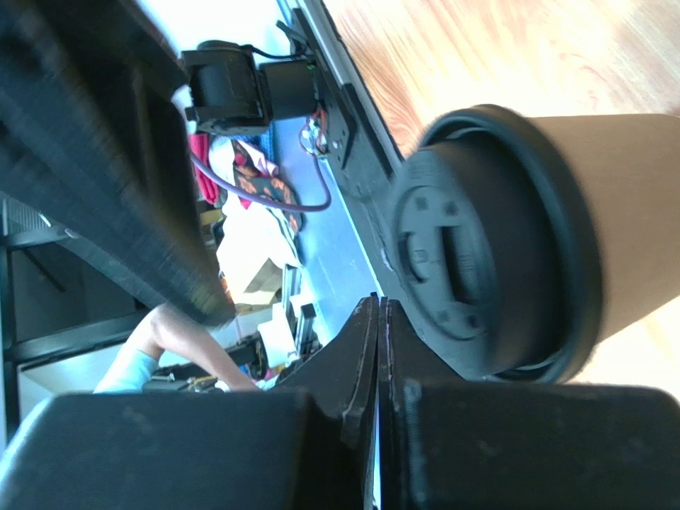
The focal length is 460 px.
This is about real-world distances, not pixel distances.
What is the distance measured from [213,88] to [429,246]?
0.387m

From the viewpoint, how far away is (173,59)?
157mm

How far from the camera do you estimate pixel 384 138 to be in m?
0.412

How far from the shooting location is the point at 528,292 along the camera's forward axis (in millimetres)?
104

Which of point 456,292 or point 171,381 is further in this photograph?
point 171,381

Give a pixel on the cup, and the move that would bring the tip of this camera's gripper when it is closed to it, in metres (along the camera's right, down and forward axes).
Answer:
(655, 213), offset (0.070, -0.027, -0.037)

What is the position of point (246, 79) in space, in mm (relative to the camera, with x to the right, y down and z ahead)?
(-94, -178, 471)

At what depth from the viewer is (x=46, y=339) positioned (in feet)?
12.477

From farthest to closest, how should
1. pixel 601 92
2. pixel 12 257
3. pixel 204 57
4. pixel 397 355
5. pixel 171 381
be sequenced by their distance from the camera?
pixel 12 257
pixel 171 381
pixel 204 57
pixel 601 92
pixel 397 355

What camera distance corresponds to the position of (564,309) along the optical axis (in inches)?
4.21

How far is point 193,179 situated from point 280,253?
2.598ft

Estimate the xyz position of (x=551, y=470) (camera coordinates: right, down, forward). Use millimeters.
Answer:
(14, 14, 29)

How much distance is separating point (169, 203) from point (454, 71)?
8.29 inches

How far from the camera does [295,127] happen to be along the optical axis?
685 mm

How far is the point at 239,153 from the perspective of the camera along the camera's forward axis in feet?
2.923

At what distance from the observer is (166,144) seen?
156 millimetres

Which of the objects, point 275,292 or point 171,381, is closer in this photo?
point 171,381
